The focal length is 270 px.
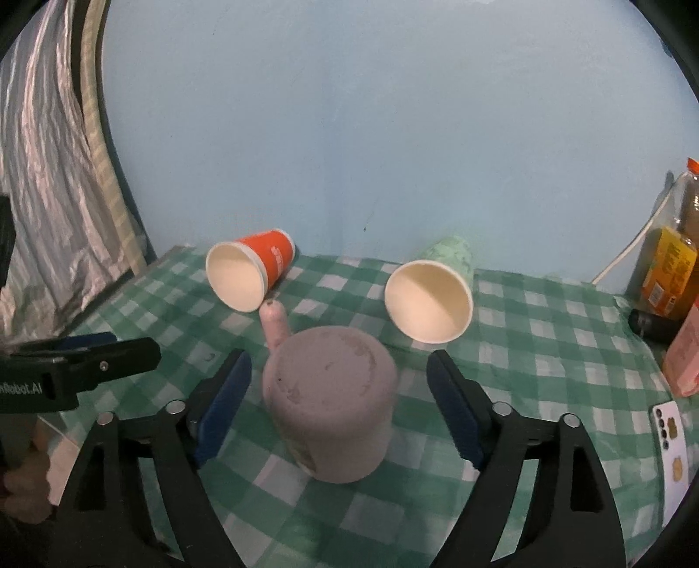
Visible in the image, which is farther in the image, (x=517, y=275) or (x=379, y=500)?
(x=517, y=275)

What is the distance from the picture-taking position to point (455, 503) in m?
0.125

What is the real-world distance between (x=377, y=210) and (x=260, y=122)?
20.9cm

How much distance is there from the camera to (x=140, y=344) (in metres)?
0.108

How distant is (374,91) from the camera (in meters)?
0.258

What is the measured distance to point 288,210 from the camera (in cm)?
38.8

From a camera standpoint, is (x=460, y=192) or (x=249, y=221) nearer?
(x=460, y=192)

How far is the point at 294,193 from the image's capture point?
1.216 ft

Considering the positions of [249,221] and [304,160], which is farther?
[249,221]

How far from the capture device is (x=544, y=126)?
0.680 ft

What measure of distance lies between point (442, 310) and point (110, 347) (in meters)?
0.288

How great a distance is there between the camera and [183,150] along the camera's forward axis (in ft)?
1.243

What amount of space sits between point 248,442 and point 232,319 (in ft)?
0.517

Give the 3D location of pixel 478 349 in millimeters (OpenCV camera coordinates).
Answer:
(138, 65, 239)

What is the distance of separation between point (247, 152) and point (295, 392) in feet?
1.188

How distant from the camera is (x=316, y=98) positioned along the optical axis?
28.2 centimetres

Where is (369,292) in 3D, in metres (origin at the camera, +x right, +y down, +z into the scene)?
(0.037, 0.010, 0.328)
